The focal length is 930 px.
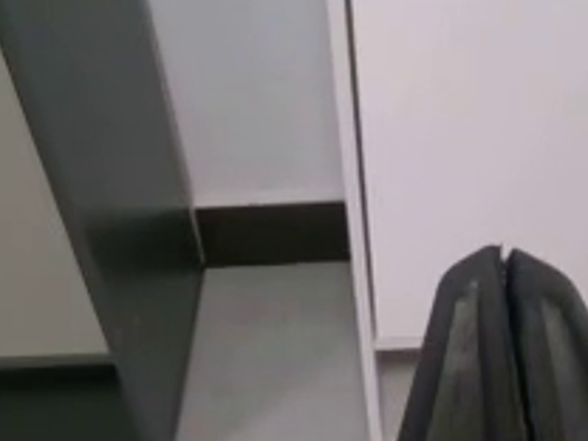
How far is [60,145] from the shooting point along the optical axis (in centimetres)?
65.7

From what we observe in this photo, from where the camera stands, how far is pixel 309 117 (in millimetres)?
954

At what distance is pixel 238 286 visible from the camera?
40.11 inches

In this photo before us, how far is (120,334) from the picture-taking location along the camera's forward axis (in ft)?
2.462

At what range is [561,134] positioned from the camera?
1.975 ft

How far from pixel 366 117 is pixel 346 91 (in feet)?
0.074

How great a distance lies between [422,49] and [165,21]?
0.392 metres

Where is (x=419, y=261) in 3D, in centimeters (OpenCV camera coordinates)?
(9.3, 3.1, 67.7)

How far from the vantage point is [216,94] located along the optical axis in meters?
0.948

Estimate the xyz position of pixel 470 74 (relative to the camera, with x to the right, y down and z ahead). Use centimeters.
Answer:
(11.2, -9.1, 58.3)

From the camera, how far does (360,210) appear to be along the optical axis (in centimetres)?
65.4

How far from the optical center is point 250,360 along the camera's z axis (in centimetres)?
92.6

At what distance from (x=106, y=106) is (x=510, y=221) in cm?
32.8

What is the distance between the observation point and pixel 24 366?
2.509 ft

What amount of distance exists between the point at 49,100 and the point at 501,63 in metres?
0.296

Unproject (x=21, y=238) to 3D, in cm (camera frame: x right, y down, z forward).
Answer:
(-18.9, 1.5, 68.7)

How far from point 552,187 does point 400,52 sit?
5.79 inches
